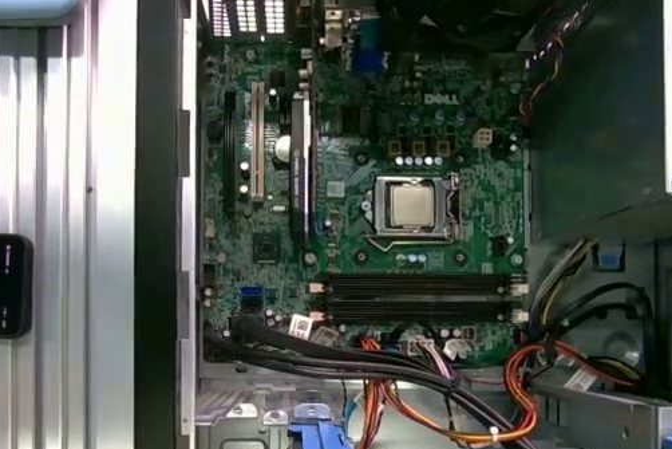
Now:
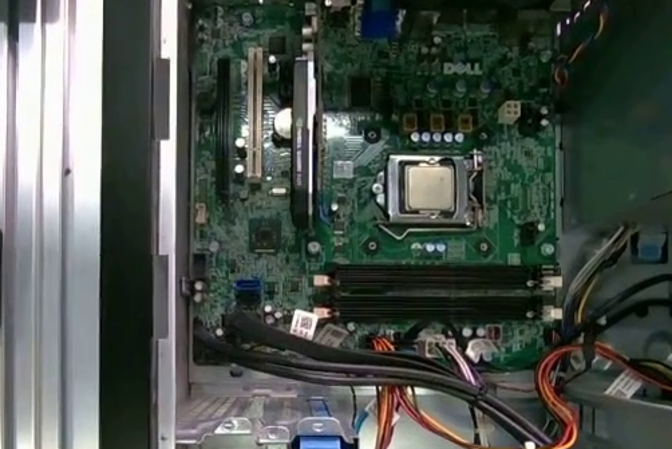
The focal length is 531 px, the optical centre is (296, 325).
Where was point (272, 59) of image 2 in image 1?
[273, 92]
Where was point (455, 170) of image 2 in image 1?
[435, 190]
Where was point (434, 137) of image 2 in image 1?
[416, 160]
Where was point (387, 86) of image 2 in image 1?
[375, 115]
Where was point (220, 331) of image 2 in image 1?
[227, 332]
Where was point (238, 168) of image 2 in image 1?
[243, 188]
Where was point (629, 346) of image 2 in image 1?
[590, 345]
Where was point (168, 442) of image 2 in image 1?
[189, 424]
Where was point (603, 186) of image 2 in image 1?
[562, 206]
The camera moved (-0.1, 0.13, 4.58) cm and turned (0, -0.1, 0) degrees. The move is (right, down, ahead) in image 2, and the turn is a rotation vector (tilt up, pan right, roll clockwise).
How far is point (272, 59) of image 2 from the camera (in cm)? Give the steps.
Same point in image 1: (273, 92)
Lens distortion: small
With the camera's turn undone = (273, 92) rotated by (0, 0.1, 0) degrees = (274, 92)
Shift in y = 92 − 59 = 33 px
Pixels from centre = 92 − 325 = -233 px
Depth = (focal length × move down − pixels from centre × move ahead) / shift = (531 × 0.13 − (-233) × 4.58) / 33 = (69.03 − (-1067.14)) / 33 = 1136.17 / 33 = 34.4 cm
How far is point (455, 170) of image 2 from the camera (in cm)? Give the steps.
Same point in image 1: (435, 190)
Lens distortion: small
With the camera's turn undone = (435, 190) rotated by (0, 0.1, 0) degrees = (436, 190)
Shift in y = 190 − 170 = 20 px
Pixels from centre = 190 − 325 = -135 px
Depth = (focal length × move down − pixels from centre × move ahead) / shift = (531 × 0.13 − (-135) × 4.58) / 20 = (69.03 − (-618.3)) / 20 = 687.33 / 20 = 34.4 cm
